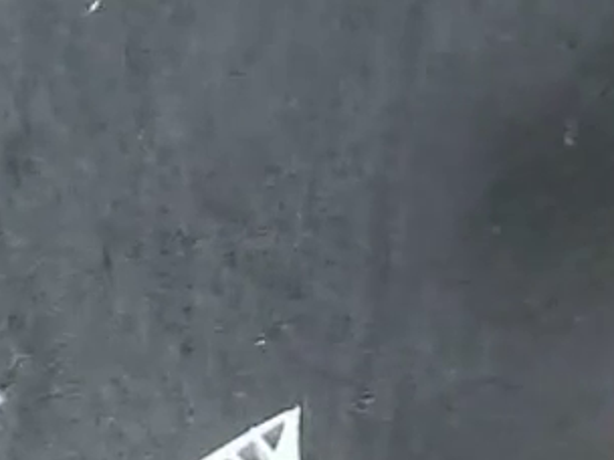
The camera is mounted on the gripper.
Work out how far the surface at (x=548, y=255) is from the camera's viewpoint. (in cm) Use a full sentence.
The image puts the surface at (x=548, y=255) at a depth of 15.4 cm.
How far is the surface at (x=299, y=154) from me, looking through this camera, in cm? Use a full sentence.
In camera coordinates, the surface at (x=299, y=154) has a depth of 15.6 cm.
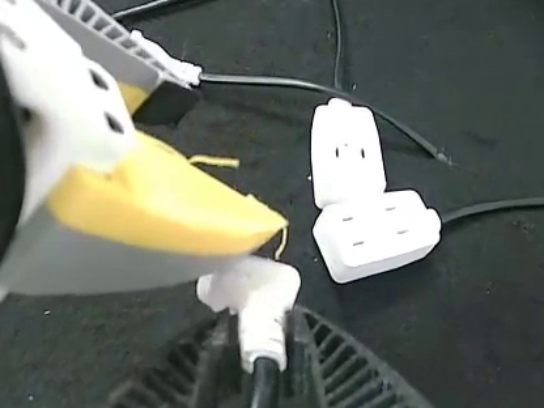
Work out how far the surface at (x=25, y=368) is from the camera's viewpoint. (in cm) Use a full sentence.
The image puts the surface at (x=25, y=368) at a depth of 22.8 cm.
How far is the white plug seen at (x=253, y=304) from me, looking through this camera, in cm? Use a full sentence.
In camera coordinates, the white plug seen at (x=253, y=304) has a depth of 13.0 cm.
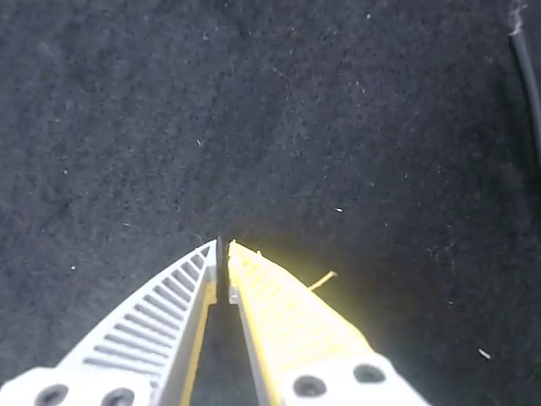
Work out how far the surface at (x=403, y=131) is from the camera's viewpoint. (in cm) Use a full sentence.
The image puts the surface at (x=403, y=131) at a depth of 12.6 cm.
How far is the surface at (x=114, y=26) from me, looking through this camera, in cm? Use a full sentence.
In camera coordinates, the surface at (x=114, y=26) has a depth of 12.5 cm.
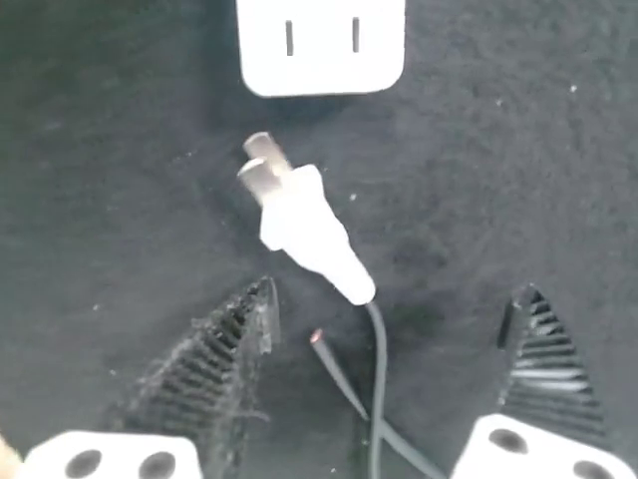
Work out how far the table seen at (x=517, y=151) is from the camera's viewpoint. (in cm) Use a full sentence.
The image puts the table seen at (x=517, y=151) at a depth of 12.4 cm.
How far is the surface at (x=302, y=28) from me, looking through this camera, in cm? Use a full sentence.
In camera coordinates, the surface at (x=302, y=28) has a depth of 8.4 cm.
